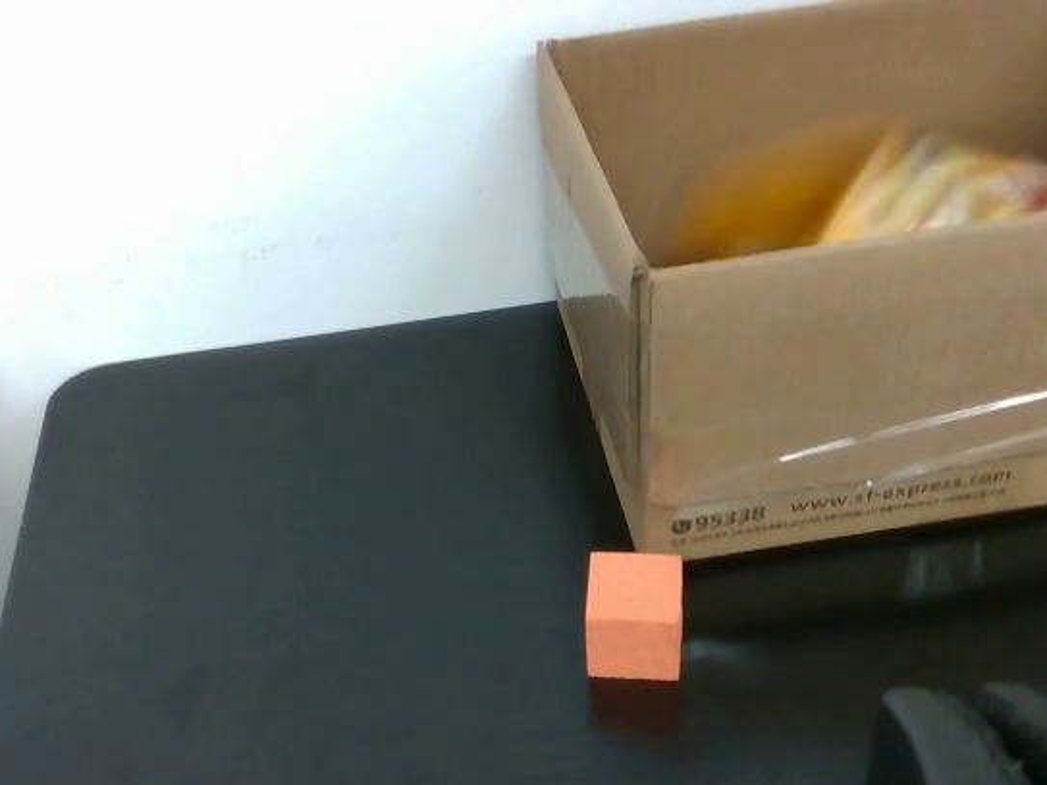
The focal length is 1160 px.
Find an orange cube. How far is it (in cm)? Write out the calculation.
Position in the image: (635, 589)
Edges: (634, 554), (634, 677)
Apparent size = 677 − 554 = 123 px
Real size ≈ 5.0 cm
Depth = focal length × real size ÷ apparent size = 1160 × 5.0 ÷ 123 = 47.2 cm
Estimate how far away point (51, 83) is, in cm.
56.0
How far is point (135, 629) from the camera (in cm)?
51.1
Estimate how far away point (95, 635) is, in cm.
51.1
